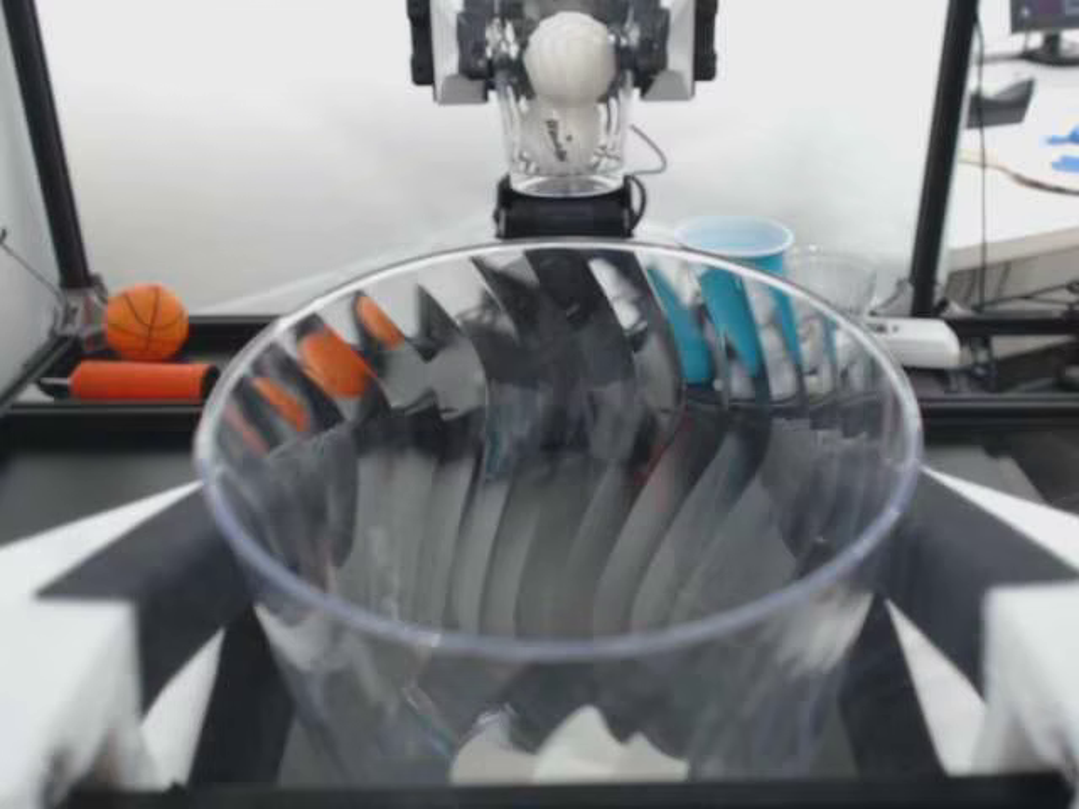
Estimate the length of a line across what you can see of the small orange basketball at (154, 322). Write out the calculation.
True size ≈ 6.4 cm
Edge pixels: (105, 322), (187, 322)
Apparent size = 187 − 105 = 82 px
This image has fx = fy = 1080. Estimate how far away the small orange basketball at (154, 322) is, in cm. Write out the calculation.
Distance from the camera = focal length × true size ÷ apparent size = 1080 × 6.4 ÷ 82 = 84.3 cm
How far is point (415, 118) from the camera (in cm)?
101.6
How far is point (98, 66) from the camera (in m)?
0.88
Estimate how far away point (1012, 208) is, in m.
1.13
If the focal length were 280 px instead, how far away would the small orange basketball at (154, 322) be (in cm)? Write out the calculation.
Distance from the camera = focal length × true size ÷ apparent size = 280 × 6.4 ÷ 82 = 21.9 cm
